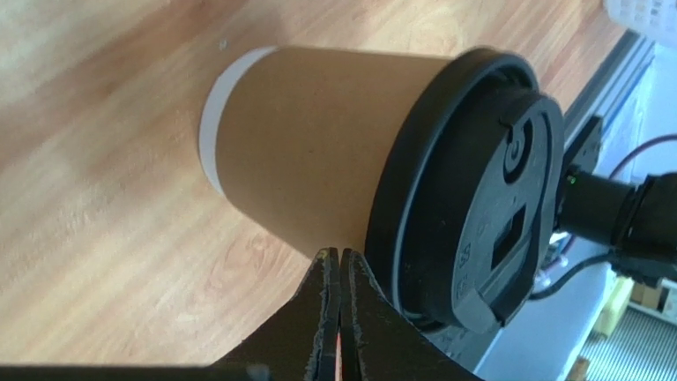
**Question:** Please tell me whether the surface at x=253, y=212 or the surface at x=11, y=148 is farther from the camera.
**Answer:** The surface at x=253, y=212

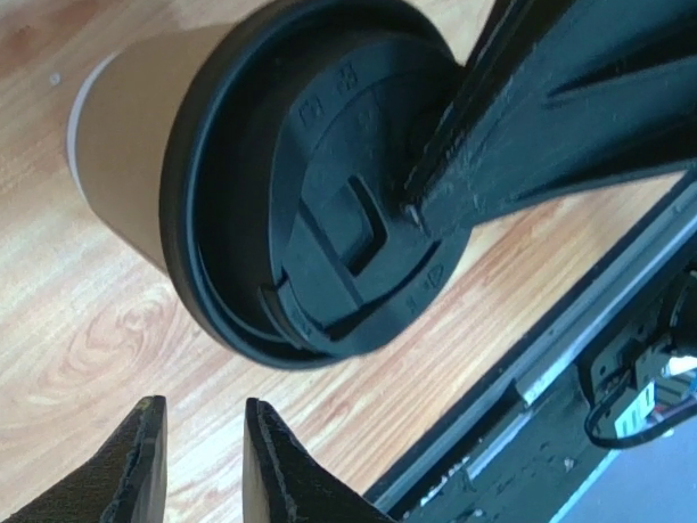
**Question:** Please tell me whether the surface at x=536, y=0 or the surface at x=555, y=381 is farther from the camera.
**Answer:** The surface at x=555, y=381

